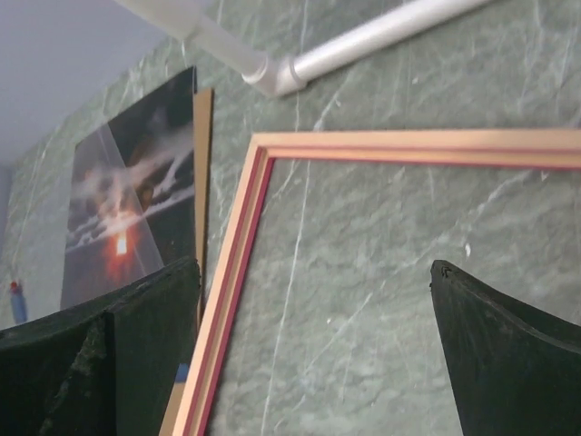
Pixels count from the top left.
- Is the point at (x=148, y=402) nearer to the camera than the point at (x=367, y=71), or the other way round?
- Pretty sure it's the point at (x=148, y=402).
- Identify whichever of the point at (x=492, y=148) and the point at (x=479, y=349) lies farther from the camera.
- The point at (x=492, y=148) lies farther out.
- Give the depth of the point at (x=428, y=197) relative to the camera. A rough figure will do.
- Its depth is about 30 cm.
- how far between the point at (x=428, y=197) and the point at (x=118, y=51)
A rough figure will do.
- That's roughly 55 cm.
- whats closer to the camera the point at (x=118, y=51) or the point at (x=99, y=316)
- Going with the point at (x=99, y=316).
